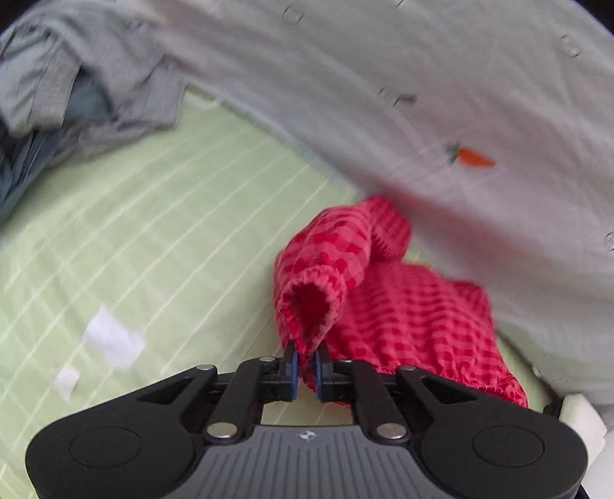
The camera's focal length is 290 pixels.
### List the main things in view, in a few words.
red checked garment, grey clothing, green sheet, whitish patterned fabric, black gripper

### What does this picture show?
A black gripper reaches towards a crumpled red checked garment on a green sheet with pale lines, with grey clothing and a whitish patterned fabric nearby.

### Please tell me the depth of the green bed sheet seen at 154,249 as seen from the camera. Report lengths in millimeters. Just the number.
265

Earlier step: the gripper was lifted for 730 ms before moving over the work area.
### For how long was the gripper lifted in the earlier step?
It was lifted for 730 ms.

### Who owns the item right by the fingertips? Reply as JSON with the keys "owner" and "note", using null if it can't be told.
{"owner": null, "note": "The photo doesn't show who owns it."}

